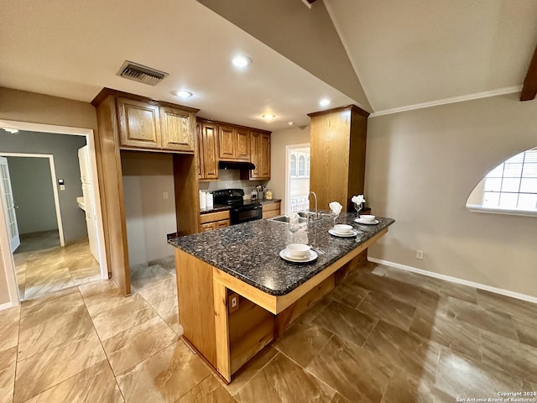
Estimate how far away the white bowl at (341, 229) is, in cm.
202.5
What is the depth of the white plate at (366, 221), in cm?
244.5
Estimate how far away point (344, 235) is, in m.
1.96
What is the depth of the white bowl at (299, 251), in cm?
141.4
